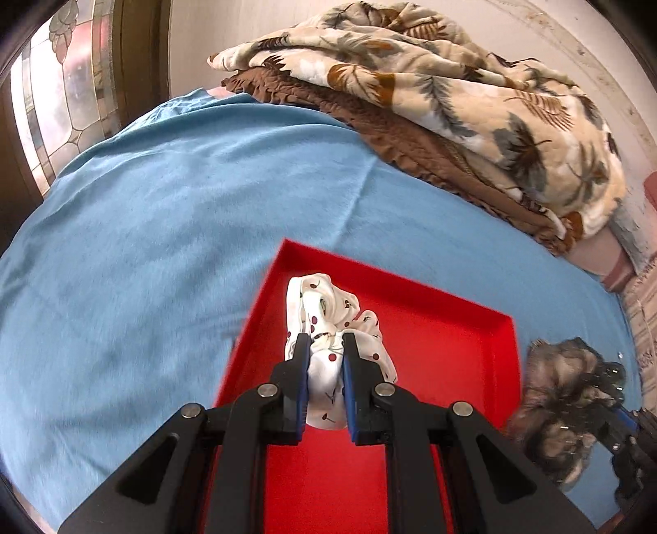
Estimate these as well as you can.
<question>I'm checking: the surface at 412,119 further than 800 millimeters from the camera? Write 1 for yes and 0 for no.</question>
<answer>0</answer>
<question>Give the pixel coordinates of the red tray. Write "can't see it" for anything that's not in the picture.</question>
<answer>446,353</answer>
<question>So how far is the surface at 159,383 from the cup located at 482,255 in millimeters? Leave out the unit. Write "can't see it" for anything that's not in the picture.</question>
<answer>can't see it</answer>
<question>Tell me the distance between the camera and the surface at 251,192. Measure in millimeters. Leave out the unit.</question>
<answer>273</answer>
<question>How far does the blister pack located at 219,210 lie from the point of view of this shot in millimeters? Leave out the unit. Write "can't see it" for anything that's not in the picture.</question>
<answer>can't see it</answer>
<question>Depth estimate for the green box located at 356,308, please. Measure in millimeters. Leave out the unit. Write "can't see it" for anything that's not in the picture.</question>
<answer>can't see it</answer>
